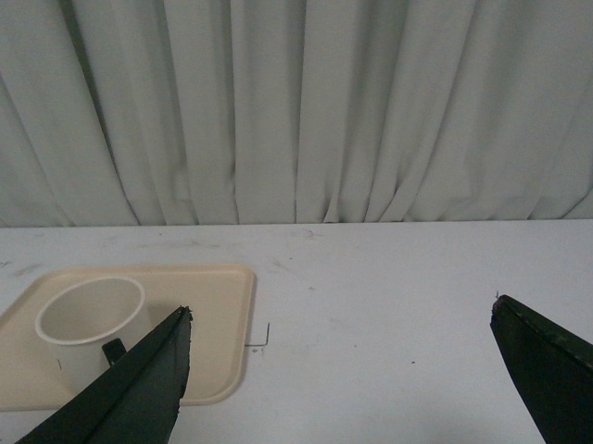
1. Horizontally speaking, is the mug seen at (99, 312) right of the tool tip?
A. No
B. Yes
A.
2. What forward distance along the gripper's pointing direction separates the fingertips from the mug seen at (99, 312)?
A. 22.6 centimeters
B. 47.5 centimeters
A.
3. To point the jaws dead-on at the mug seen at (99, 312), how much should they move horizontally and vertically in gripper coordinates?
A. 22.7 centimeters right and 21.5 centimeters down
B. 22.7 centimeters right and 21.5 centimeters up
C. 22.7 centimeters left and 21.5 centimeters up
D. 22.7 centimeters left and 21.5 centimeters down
D.
